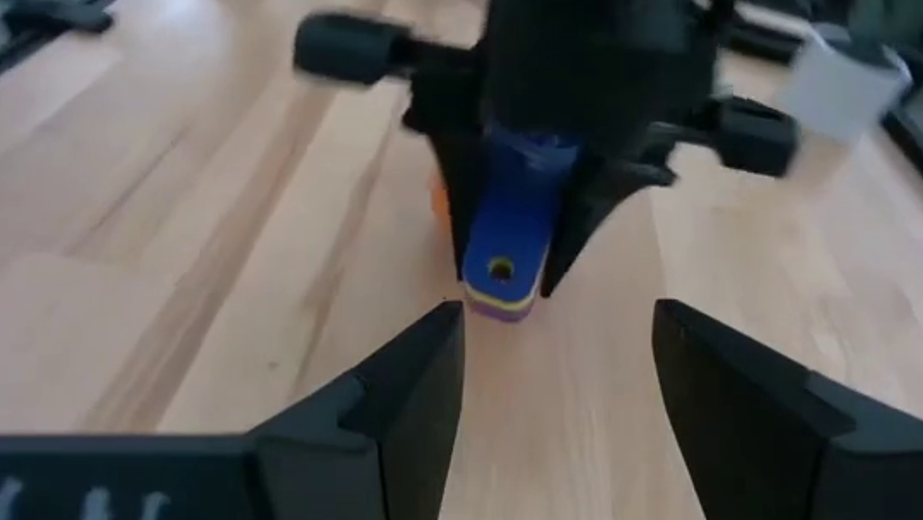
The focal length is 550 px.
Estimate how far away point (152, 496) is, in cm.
3.6
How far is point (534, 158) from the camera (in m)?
0.218
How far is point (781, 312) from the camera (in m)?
0.342
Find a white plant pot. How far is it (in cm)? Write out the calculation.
Location: (840, 93)
Opposite edges: (791, 63), (890, 107)
Size in the image = sqrt((890 - 791)^2 + (107 - 63)^2) = 108 px
Physical size ≈ 9.5 cm
Depth = focal length * physical size / size in the image = 550 * 9.5 / 108 = 48.4 cm
